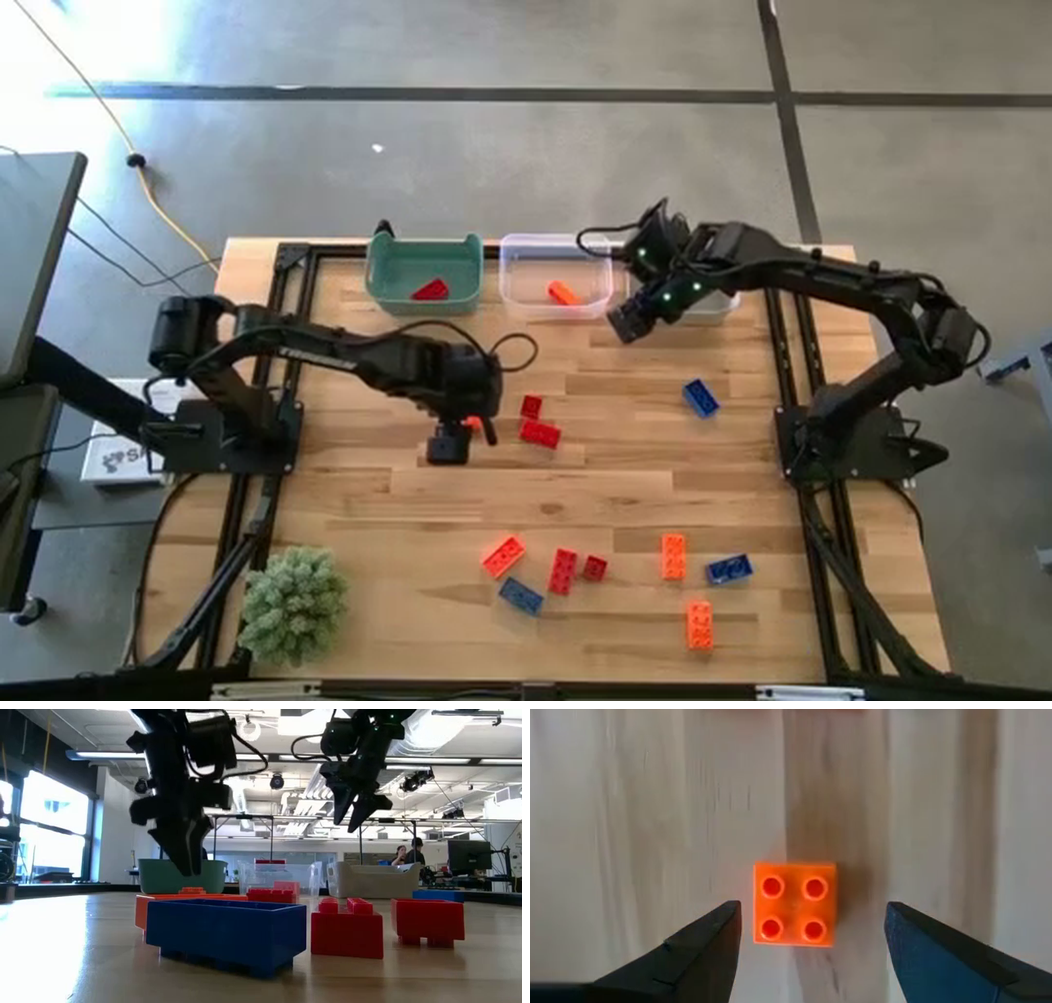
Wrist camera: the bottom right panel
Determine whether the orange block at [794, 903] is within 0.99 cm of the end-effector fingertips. no
